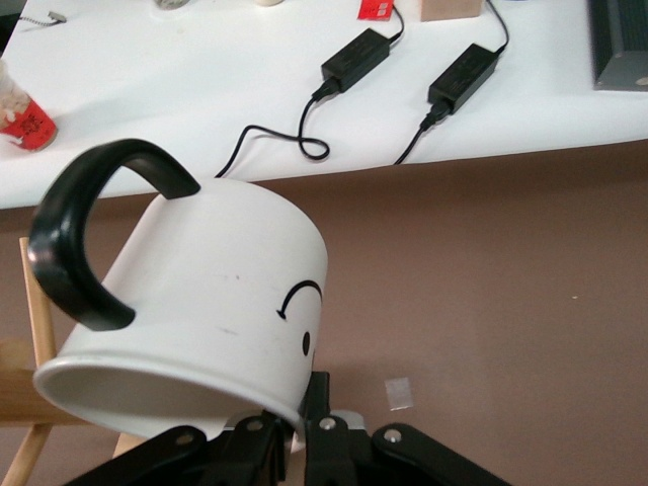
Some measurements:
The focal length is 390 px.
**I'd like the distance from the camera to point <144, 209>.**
Approx. 54.4 centimeters.

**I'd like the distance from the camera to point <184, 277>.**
Approx. 12.4 centimeters.

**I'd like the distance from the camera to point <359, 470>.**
Approx. 10.7 centimeters.

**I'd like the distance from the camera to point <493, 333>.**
Approx. 41.4 centimeters.

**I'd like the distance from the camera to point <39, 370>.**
Approx. 11.4 centimeters.

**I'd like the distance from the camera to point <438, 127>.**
Approx. 55.4 centimeters.

